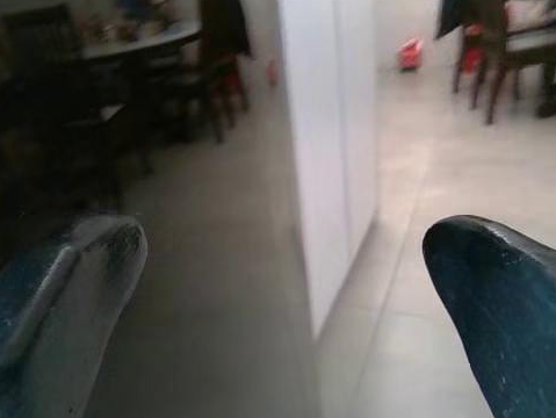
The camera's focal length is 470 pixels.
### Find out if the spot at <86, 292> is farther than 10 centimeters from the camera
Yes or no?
No

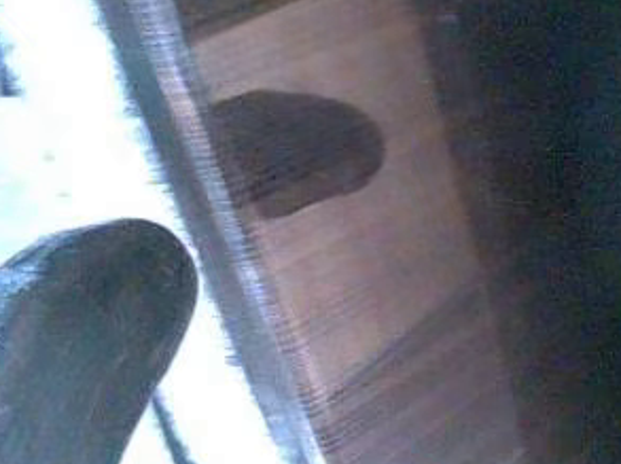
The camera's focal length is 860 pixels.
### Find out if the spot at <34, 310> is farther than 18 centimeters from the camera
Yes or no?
No

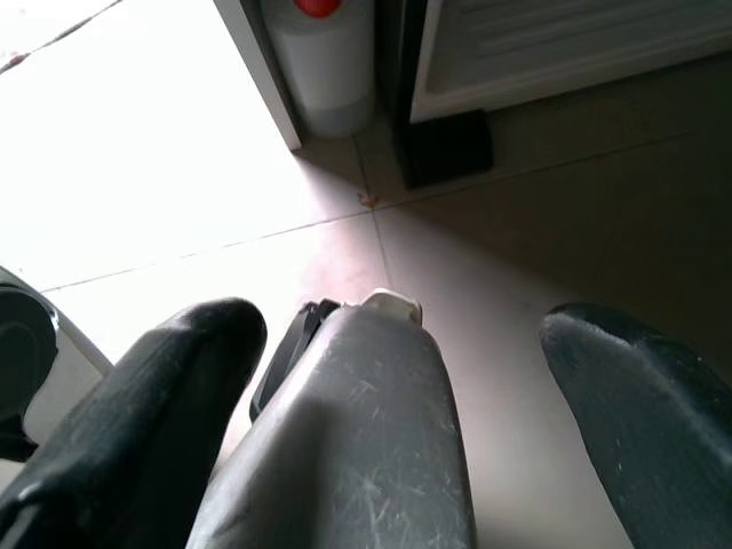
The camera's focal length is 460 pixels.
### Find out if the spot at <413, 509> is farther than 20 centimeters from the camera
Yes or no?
No

